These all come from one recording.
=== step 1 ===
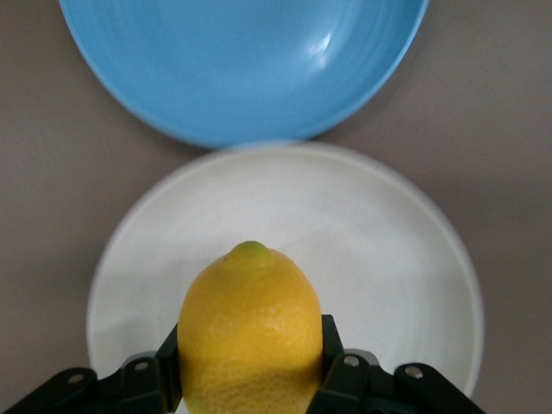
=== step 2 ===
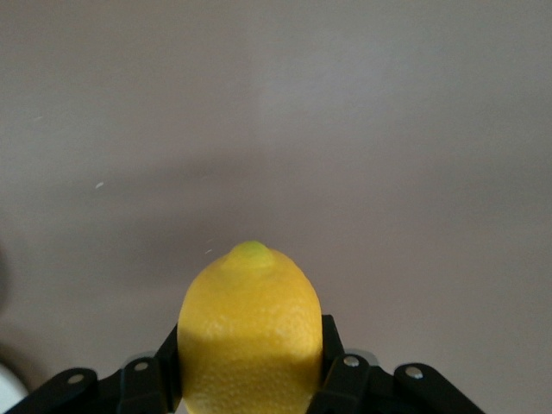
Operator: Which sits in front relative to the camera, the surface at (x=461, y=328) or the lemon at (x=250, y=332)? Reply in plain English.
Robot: Pretty sure it's the lemon at (x=250, y=332).
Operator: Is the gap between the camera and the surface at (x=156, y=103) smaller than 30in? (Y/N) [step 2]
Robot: Y
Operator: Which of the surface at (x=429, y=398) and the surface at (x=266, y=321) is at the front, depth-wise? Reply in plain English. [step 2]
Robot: The surface at (x=429, y=398) sits closer.
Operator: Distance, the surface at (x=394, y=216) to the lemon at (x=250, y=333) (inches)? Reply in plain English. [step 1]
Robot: Roughly 4.7in.
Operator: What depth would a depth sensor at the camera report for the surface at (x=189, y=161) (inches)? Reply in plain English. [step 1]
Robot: About 8.4in.
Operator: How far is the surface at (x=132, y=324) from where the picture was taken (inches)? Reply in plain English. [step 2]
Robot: Looks like 18.4in.
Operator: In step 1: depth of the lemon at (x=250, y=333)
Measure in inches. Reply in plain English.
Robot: 4.7in or so.
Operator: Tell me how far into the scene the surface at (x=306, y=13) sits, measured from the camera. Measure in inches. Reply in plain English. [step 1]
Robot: Its depth is about 7.5in.
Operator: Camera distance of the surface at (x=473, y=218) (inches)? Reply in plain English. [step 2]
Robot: Maybe 17.3in.
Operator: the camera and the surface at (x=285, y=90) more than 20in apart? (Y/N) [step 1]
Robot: N
